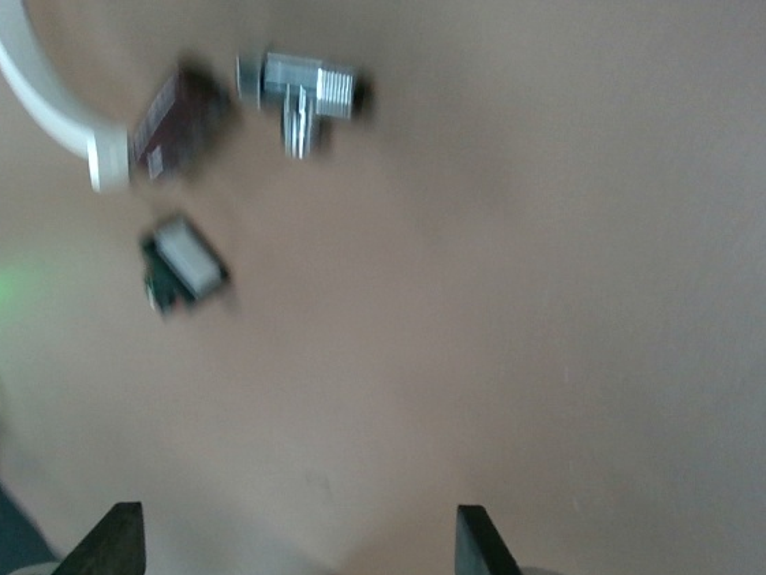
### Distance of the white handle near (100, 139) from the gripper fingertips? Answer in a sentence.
The gap between the jaw tips and the white handle near (100, 139) is about 25.5 cm.

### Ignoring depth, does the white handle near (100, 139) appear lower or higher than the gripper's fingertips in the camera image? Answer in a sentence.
The white handle near (100, 139) is higher in the camera image.

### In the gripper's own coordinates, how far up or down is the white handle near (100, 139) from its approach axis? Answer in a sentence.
The gripper's vertical error to the white handle near (100, 139), expressed in its own frame, is 16.1 cm up.

